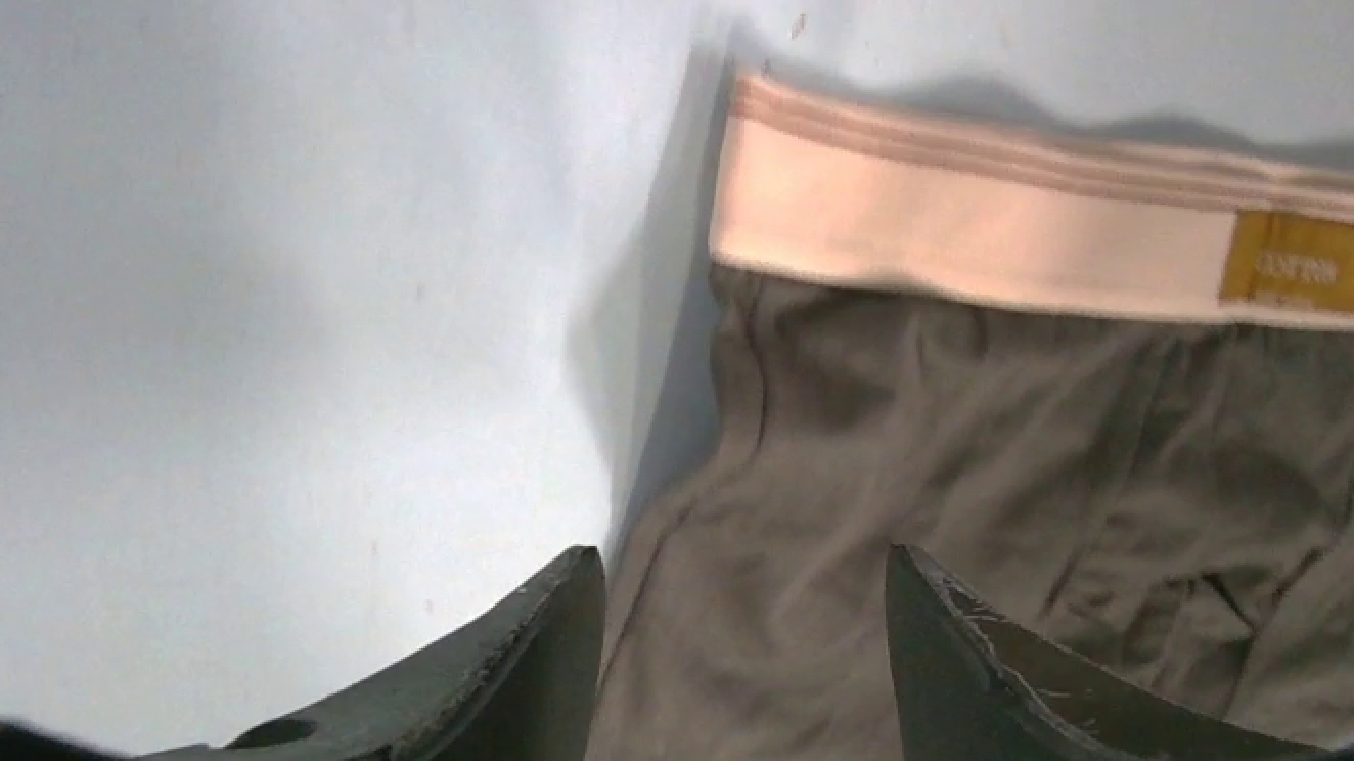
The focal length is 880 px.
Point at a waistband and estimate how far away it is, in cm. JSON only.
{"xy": [874, 197], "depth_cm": 18.9}
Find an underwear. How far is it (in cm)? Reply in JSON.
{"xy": [1193, 381], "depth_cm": 23.3}
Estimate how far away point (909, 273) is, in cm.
19.9
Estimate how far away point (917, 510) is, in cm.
22.9
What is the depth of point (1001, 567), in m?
0.244
